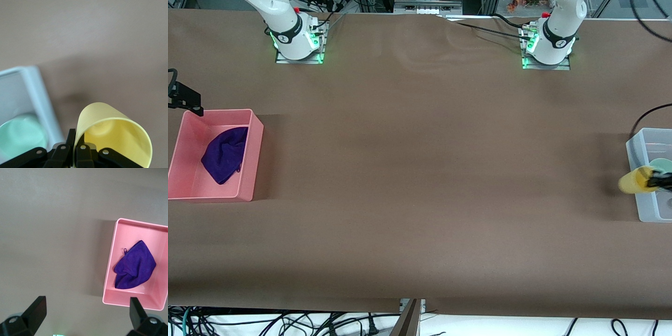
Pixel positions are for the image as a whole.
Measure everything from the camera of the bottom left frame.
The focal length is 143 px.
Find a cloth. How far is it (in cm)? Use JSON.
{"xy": [135, 266], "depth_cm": 58.3}
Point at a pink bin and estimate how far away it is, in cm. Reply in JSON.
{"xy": [110, 258], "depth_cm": 51.6}
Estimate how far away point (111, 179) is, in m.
0.534
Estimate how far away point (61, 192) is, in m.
0.539
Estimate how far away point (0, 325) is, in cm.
10.2
